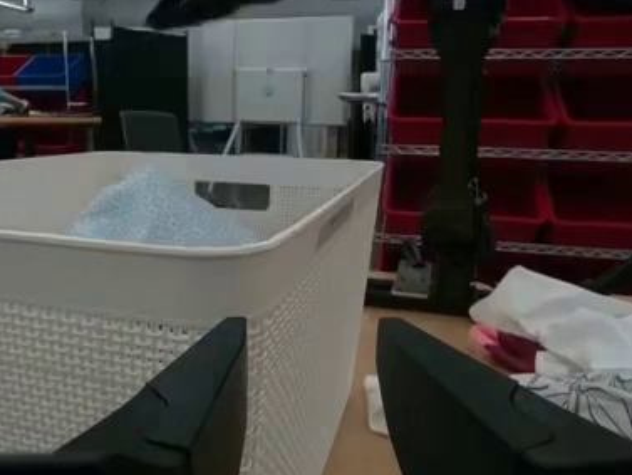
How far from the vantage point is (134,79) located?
3.706 metres

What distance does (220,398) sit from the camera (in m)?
0.071

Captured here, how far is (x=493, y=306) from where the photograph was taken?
25.72 inches

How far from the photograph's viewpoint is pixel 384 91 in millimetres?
2125

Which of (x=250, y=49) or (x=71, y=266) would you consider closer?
(x=71, y=266)

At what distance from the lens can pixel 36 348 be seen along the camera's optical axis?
0.179m

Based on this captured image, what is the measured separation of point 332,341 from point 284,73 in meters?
4.813

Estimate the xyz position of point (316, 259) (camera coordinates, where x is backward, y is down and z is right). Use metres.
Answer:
(-0.237, 0.010, -0.001)

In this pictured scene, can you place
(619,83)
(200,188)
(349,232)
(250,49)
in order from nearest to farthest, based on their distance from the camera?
(349,232), (200,188), (619,83), (250,49)

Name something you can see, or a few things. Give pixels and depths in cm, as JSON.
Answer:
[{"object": "bin", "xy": [32, 329], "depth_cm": 17.8}]

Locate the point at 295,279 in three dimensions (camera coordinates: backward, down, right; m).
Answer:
(-0.204, 0.016, -0.008)

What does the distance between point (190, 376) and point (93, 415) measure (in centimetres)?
12.9

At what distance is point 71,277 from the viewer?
0.545ft

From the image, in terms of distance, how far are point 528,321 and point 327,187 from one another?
0.931 feet

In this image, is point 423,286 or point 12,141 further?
point 12,141

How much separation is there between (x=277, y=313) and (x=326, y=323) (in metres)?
0.112

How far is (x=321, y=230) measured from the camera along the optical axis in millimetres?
234

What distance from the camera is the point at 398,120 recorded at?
6.632 ft
